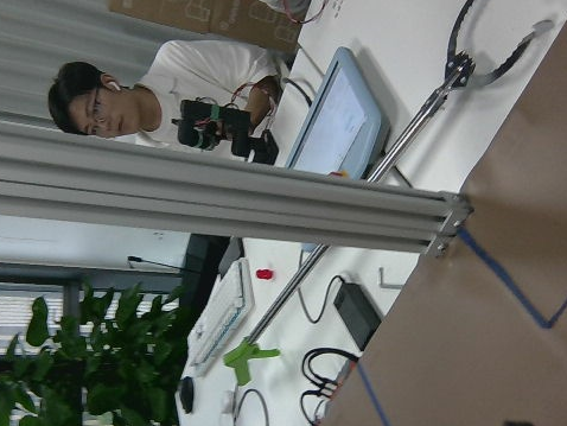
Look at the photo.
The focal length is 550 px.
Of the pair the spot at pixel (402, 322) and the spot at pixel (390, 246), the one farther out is the spot at pixel (402, 322).
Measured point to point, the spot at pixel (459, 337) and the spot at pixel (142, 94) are 123.7 centimetres apart.
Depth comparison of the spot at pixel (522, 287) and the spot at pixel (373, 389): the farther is the spot at pixel (373, 389).
